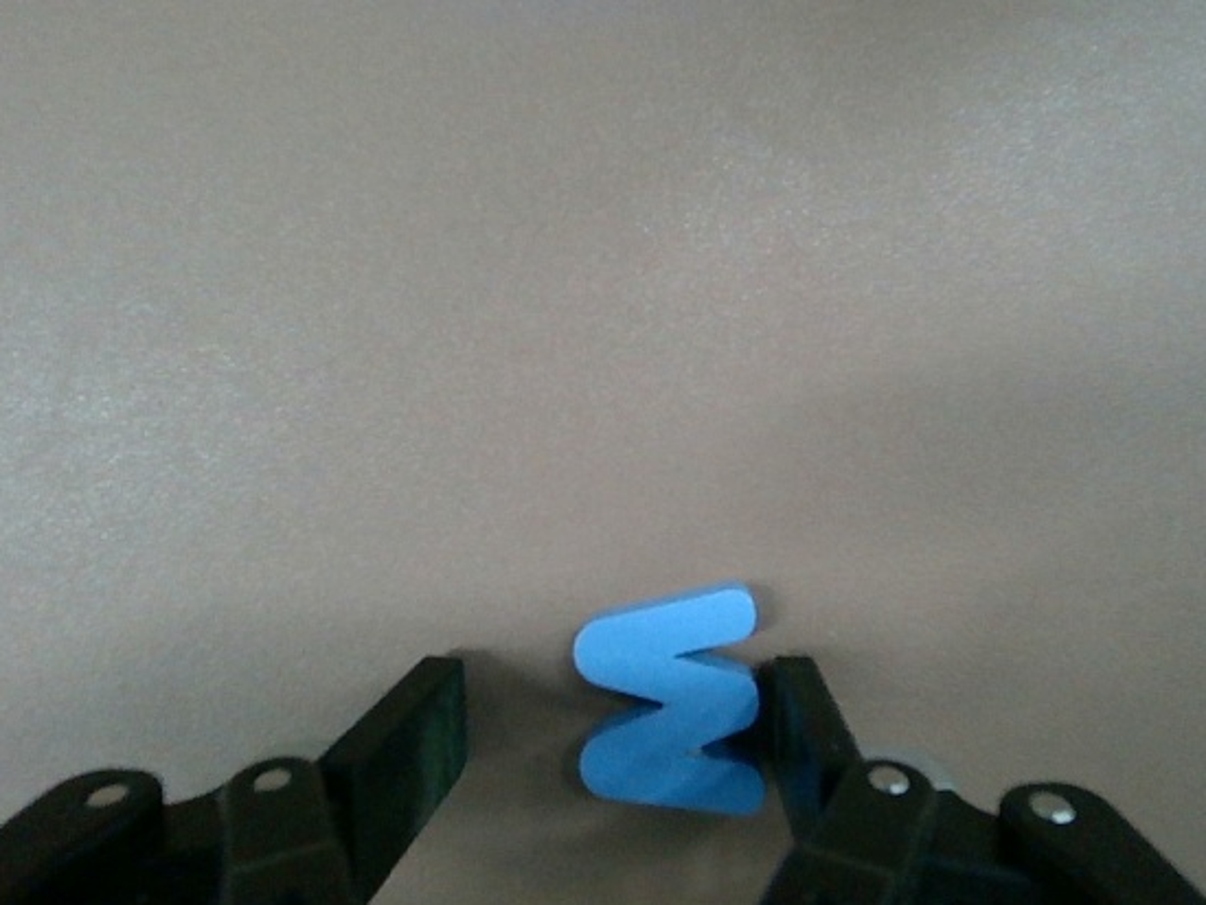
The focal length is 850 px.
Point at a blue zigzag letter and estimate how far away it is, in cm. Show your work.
Location: (669, 702)
Endpoints: (663, 600), (673, 806)
Size in the image = sqrt((673 - 663)**2 + (806 - 600)**2) = 206 px
Actual size ~ 3.5 cm
Distance = focal length * actual size / size in the image = 850 * 3.5 / 206 = 14.4 cm
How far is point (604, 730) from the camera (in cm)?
14.5
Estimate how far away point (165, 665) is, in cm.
15.1
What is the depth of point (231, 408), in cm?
15.3
